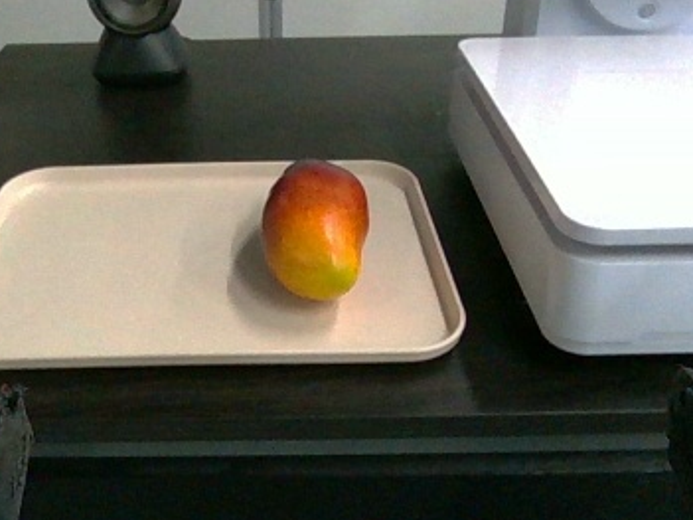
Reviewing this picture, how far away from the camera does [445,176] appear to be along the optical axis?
59.9 cm

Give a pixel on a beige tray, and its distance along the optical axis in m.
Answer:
[115, 289], 0.472 m

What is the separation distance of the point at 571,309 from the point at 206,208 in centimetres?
26.6

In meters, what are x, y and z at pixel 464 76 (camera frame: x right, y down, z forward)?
(0.083, -0.131, 0.566)

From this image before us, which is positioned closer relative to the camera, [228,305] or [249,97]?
[228,305]

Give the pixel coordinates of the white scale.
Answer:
[670,155]

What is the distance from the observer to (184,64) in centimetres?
77.2

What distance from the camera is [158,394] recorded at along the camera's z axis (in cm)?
40.4

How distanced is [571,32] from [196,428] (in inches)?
19.31

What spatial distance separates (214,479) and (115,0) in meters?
0.508

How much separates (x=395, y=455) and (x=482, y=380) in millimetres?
59

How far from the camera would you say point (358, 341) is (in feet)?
1.441

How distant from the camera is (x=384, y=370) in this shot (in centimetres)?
42.2

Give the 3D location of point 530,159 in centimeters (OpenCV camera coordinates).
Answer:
(9.8, -5.5, 43.7)

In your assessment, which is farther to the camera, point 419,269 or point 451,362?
point 419,269

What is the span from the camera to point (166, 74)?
0.751 metres

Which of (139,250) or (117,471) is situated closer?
(117,471)

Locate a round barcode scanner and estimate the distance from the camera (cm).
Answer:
(135, 12), 73.0 cm

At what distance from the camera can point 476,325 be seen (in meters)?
0.454

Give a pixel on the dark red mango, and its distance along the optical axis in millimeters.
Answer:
(314, 230), 441 millimeters

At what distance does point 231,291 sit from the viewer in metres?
0.472
